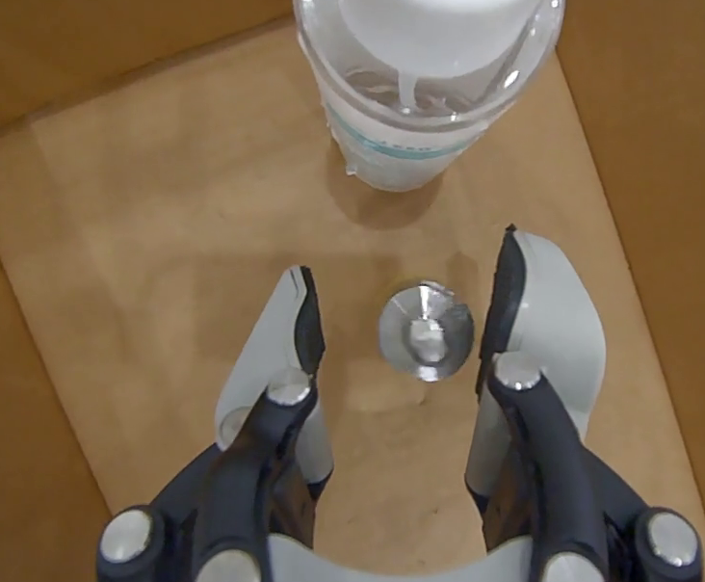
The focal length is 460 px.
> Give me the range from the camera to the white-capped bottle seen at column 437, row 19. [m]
0.046 meters
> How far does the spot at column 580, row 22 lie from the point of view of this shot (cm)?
12.9 centimeters
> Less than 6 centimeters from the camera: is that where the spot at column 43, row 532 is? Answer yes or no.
No
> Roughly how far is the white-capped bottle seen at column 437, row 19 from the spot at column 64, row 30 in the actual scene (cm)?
12.5 centimeters
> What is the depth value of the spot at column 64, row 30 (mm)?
127 millimeters
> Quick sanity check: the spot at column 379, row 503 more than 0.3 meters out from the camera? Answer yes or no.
No
